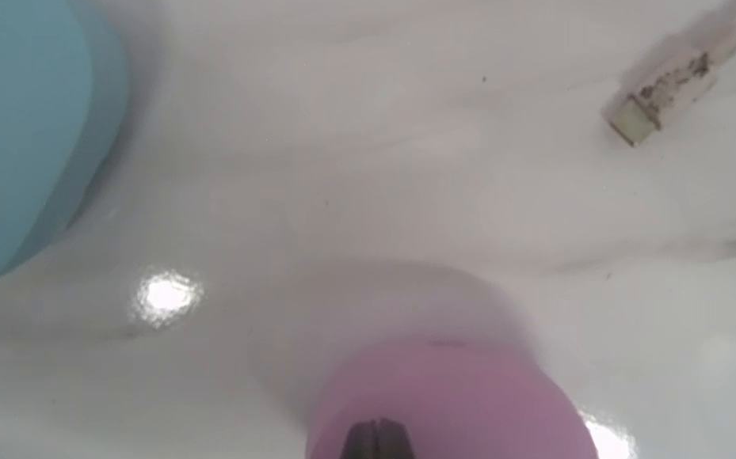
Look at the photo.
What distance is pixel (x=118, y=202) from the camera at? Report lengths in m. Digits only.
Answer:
0.118
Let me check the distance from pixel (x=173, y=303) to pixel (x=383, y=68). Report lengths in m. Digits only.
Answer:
0.068
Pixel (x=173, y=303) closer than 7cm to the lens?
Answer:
no
